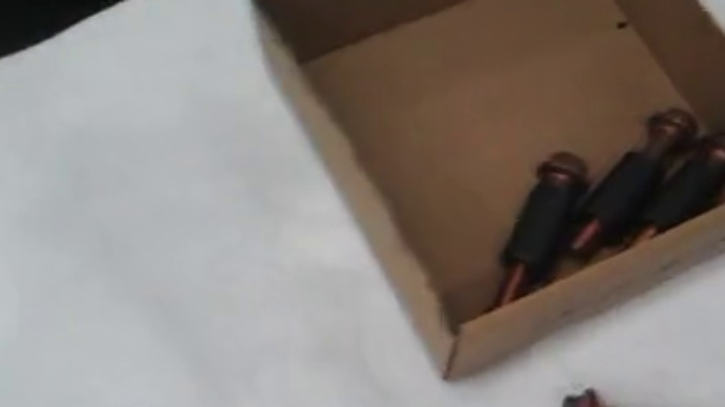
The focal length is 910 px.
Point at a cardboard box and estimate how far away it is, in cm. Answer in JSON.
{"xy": [519, 26], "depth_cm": 37.9}
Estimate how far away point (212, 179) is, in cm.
34.3
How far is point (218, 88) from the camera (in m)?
0.36
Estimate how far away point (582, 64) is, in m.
0.37
